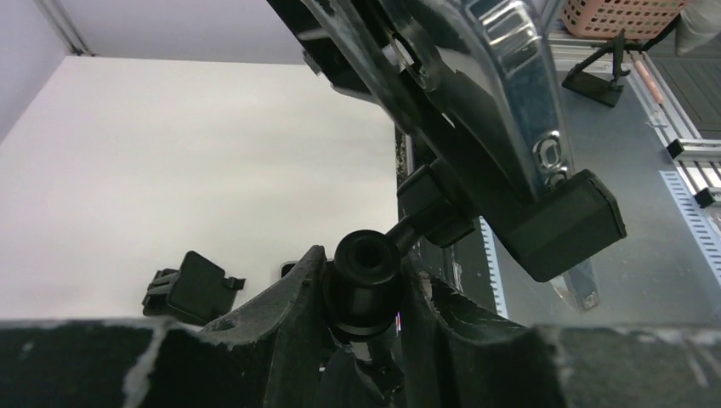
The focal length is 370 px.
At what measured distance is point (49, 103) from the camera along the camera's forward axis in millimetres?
699

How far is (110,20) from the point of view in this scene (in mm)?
779

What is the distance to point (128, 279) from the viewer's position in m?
0.519

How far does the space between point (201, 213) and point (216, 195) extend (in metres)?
0.040

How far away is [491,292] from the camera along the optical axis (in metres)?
0.528

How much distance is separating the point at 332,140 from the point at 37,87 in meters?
0.601

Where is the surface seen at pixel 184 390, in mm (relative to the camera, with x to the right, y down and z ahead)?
(-16, 17, 33)

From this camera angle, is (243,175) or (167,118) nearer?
(243,175)

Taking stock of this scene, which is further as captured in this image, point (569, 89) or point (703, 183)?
point (569, 89)

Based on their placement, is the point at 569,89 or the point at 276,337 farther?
the point at 569,89

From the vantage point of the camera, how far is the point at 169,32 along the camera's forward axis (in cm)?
80.1

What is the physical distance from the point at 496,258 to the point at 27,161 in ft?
2.609

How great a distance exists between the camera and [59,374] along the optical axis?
32 mm

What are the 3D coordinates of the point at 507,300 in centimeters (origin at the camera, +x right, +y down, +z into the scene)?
(20.1, 13.6, 52.4)

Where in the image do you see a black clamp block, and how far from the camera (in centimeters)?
(563, 222), 12.0 centimeters

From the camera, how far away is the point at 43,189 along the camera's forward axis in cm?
59.2

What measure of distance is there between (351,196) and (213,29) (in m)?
0.516

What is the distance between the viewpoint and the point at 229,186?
61.2 centimetres

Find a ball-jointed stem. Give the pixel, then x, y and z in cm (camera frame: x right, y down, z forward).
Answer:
(366,274), at (0.0, 2.1, 11.1)
